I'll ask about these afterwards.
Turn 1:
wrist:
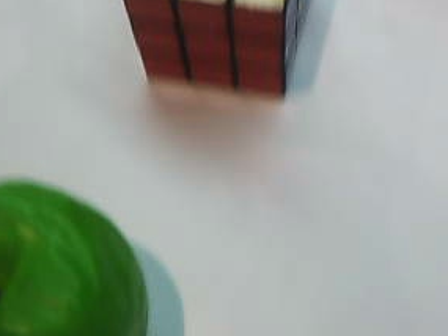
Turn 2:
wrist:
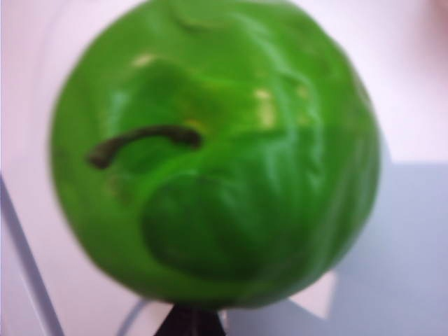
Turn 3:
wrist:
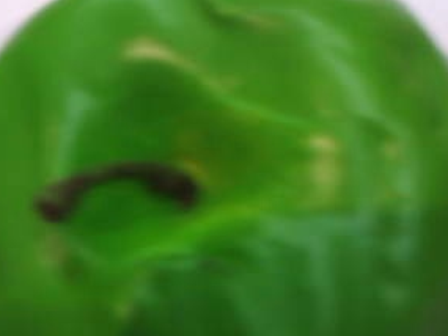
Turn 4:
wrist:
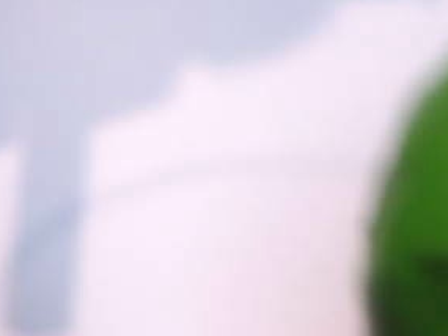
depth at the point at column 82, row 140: 0.18 m
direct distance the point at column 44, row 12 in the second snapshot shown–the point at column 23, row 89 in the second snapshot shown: 0.04 m
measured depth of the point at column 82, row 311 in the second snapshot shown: 0.15 m
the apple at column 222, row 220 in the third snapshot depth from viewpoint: 0.08 m
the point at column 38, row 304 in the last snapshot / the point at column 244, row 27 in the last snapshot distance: 0.08 m
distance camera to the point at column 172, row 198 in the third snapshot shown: 0.08 m
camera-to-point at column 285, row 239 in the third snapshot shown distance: 0.07 m
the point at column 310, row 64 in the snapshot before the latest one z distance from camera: 0.08 m
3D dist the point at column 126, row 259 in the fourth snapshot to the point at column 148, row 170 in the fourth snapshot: 0.02 m
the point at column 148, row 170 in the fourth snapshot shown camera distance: 0.17 m
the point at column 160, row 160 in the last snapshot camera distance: 0.17 m
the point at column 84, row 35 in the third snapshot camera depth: 0.09 m
